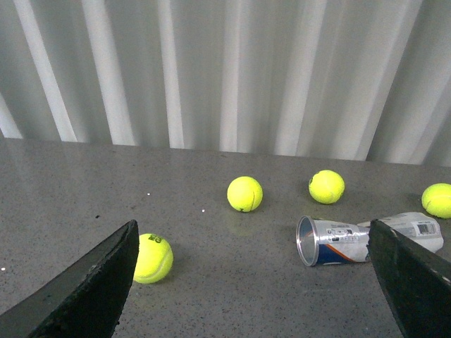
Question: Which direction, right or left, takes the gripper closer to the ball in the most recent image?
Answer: Left

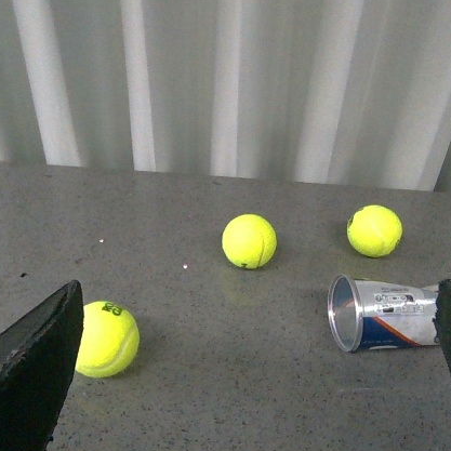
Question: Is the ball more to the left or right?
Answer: Left

